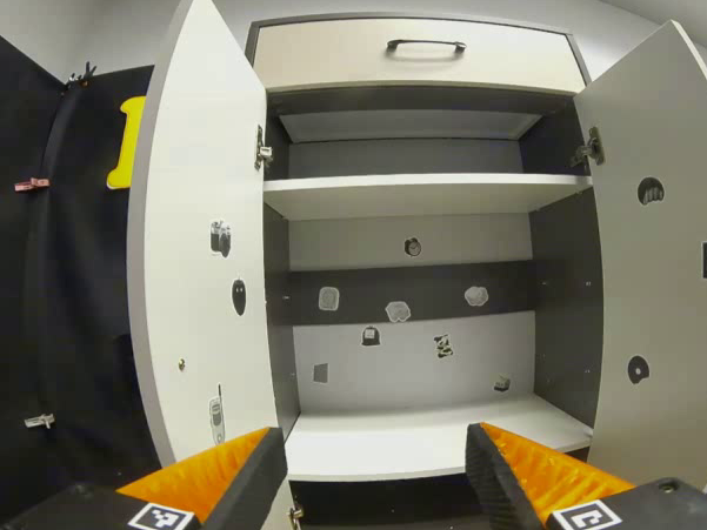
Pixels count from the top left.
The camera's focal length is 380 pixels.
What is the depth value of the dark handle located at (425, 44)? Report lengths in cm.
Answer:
about 46.2 cm
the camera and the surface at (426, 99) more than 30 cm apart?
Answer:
yes
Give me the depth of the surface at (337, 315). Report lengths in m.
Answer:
about 0.773 m
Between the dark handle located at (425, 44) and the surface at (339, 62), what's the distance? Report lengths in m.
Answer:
about 0.132 m
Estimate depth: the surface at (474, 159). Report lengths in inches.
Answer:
about 29.3 in
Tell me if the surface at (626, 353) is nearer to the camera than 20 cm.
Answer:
no
